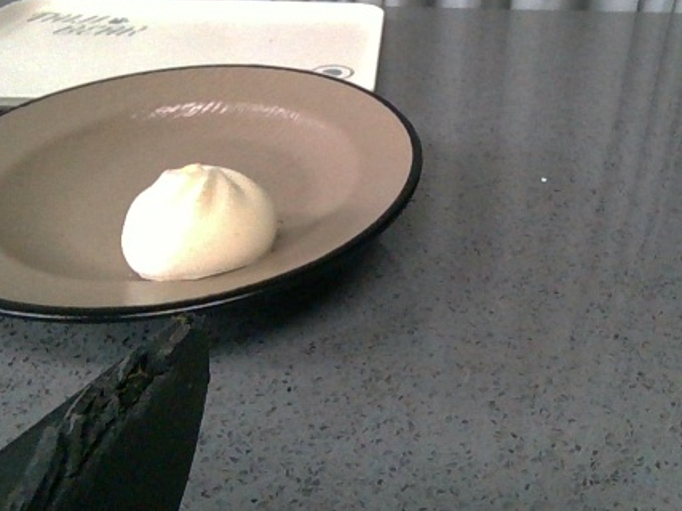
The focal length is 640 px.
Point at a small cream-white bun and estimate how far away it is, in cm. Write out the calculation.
Pixel: (203, 222)
Edge pixels: (121, 238), (272, 203)
Size in the image = √((272 - 121)² + (238 - 203)²) = 155 px
True size ≈ 5.8 cm
Distance from the camera = focal length · true size / size in the image = 640 · 5.8 / 155 = 23.9 cm
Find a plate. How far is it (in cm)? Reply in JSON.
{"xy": [8, 219], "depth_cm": 27.3}
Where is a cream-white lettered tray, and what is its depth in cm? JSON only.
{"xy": [40, 47], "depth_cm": 57.8}
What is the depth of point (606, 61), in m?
0.575
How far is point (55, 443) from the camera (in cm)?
6.9
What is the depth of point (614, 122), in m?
0.456
